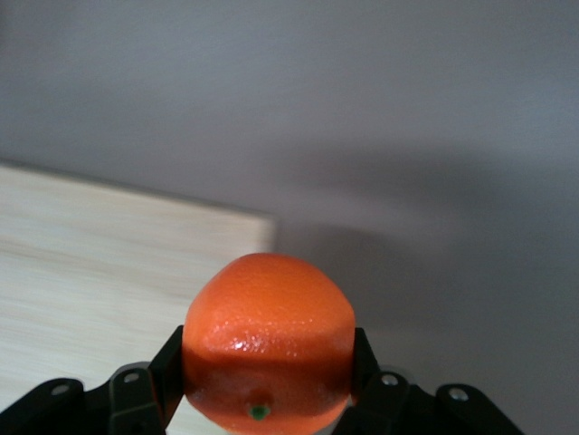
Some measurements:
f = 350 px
I want to know how far pixel column 547, row 238 is from the camera. Give it in m.
About 0.240 meters

How far away does pixel column 555, row 345 sit from the point where this was shot in m?
About 0.262 meters

what is distance between pixel column 107, row 284 and pixel column 20, row 84
Give it in m.
About 0.149 meters

Give me the depth of pixel column 14, row 294. Give it in m.
About 0.270 meters

